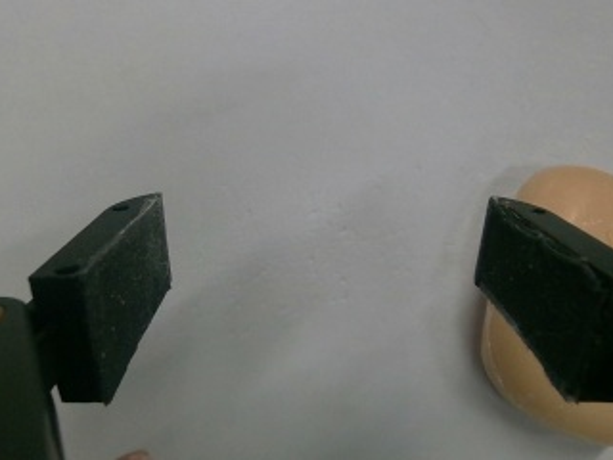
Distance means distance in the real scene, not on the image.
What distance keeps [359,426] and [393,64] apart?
0.479ft

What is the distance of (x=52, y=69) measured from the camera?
156 mm

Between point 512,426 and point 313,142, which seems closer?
point 512,426

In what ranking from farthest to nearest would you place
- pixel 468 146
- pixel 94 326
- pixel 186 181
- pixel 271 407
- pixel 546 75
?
pixel 546 75 > pixel 468 146 > pixel 186 181 > pixel 271 407 > pixel 94 326

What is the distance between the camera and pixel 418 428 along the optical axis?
126 mm

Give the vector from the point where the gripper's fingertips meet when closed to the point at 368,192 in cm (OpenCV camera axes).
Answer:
(2.1, -0.9, 4.8)

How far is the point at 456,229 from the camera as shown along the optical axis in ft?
0.508

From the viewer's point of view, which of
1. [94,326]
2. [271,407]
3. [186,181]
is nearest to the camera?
[94,326]

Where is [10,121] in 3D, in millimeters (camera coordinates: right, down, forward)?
(-106, -39, 145)

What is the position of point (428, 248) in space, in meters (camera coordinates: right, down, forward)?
(0.044, 0.007, 0.150)

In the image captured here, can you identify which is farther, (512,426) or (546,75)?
(546,75)

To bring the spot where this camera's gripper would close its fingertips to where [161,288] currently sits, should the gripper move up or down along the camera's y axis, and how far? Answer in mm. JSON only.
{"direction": "down", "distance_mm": 19}

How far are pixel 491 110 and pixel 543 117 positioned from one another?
0.079 ft

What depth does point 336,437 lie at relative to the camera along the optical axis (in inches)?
4.77

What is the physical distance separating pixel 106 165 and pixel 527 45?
197 mm

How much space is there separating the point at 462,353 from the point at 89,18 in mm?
193

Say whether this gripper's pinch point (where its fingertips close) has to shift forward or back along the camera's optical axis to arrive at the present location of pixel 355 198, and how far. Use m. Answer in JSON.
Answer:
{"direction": "forward", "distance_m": 0.046}

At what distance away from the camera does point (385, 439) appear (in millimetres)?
123

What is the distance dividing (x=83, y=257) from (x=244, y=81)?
11.6 centimetres

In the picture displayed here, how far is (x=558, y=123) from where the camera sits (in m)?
0.183

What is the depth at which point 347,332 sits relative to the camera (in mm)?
134

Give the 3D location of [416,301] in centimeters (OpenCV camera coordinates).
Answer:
(3.7, 2.4, 14.1)

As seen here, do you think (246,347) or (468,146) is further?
(468,146)

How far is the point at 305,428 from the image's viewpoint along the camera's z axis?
0.121 meters

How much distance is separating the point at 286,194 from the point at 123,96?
0.241 ft

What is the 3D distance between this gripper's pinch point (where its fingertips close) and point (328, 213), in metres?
0.042

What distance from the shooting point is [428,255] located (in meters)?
0.149
